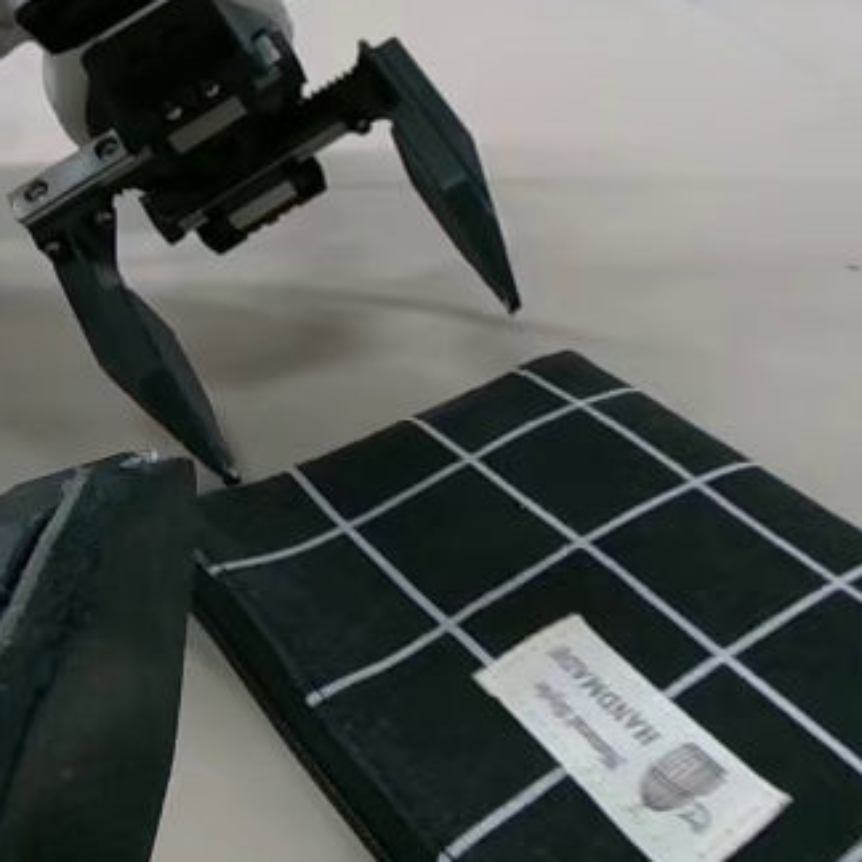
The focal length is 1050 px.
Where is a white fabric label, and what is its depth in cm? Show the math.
Pixel: (690, 804)
Edges: (528, 638), (739, 849)
Size in pixels = sqrt((739 - 528)^2 + (849 - 638)^2) = 298 px
Actual size ≈ 5.3 cm
Distance = focal length * actual size / size in pixels = 1050 * 5.3 / 298 = 18.7 cm
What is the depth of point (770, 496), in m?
0.23
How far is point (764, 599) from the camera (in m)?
0.21
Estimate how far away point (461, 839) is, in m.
0.17
